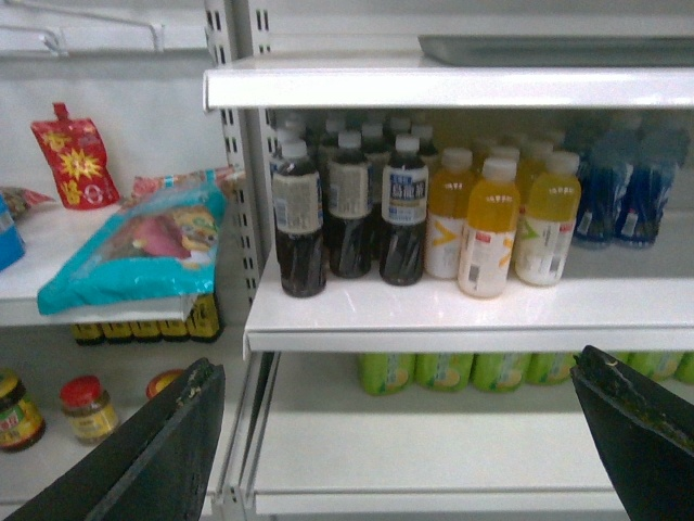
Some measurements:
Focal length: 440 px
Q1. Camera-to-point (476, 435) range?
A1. 722 millimeters

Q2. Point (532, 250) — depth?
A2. 609 millimeters

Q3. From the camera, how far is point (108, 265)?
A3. 511 millimeters

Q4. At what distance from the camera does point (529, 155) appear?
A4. 614 millimeters

